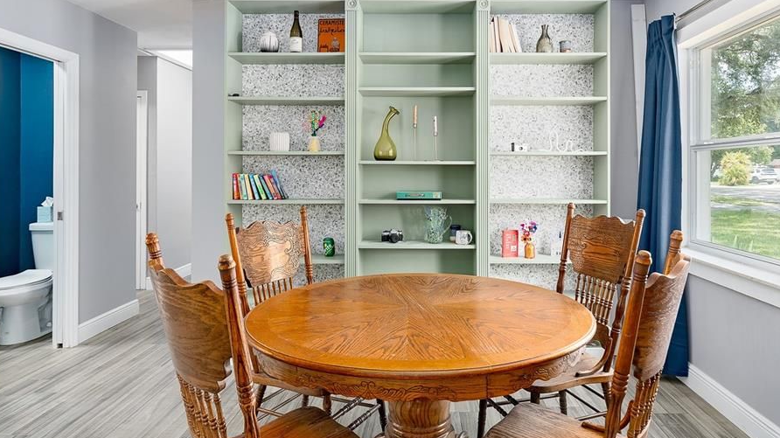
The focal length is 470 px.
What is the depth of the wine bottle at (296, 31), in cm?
342.0
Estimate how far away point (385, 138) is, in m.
3.38
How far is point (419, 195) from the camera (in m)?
3.37
